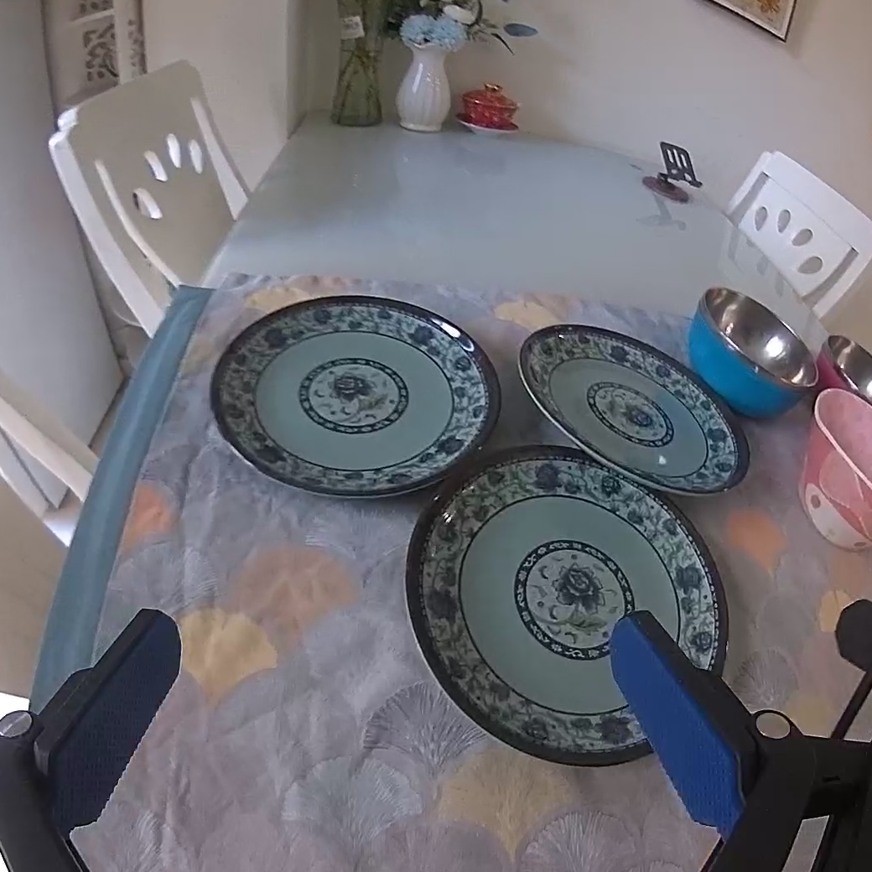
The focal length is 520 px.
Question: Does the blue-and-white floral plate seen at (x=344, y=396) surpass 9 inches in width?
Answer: no

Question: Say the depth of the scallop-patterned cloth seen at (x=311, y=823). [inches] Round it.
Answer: 7 inches

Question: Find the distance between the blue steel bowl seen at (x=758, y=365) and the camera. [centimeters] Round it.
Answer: 29 centimeters

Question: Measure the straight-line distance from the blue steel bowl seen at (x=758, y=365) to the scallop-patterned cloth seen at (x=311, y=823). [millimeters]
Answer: 385 millimeters

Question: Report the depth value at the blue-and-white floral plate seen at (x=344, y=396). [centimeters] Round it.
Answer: 32 centimeters

